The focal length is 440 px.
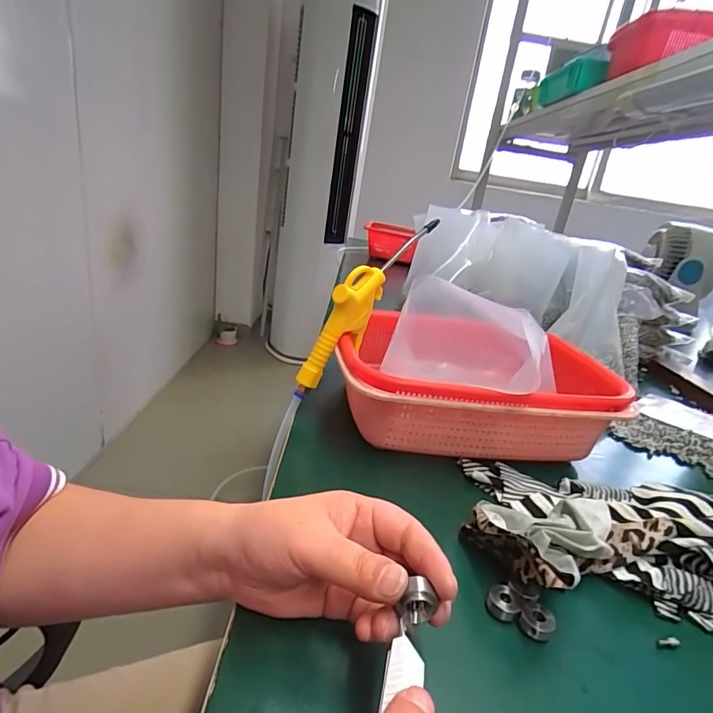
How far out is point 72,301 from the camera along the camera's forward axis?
5.248 feet

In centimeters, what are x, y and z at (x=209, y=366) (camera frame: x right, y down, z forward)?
(-83.5, 5.6, 249.2)

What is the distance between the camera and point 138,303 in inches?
66.27

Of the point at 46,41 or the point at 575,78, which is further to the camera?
the point at 46,41

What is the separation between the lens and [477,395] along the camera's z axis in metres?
0.38

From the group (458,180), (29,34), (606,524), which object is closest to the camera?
(606,524)

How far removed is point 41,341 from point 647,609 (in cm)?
186.1

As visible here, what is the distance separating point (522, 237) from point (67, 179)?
148.8 cm

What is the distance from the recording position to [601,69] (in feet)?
2.81

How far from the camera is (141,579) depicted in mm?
255

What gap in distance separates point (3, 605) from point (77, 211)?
62.81 inches

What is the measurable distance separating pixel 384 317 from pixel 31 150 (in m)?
1.53

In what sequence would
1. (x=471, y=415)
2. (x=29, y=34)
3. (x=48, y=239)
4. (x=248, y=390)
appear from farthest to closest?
1. (x=248, y=390)
2. (x=48, y=239)
3. (x=29, y=34)
4. (x=471, y=415)

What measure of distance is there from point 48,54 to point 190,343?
4.748 ft

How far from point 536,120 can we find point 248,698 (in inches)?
54.04

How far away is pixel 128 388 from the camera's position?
5.451ft

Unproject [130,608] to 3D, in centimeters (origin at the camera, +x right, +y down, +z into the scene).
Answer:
(-13.7, 15.3, 26.6)

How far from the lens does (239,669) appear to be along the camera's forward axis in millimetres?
220

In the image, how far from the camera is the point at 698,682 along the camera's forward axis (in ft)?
0.84

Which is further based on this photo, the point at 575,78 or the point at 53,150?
the point at 53,150

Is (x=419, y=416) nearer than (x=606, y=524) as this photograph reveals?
No

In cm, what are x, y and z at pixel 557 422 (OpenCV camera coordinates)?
(18.7, 6.1, 40.8)

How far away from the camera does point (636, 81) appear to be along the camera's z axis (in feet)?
2.37
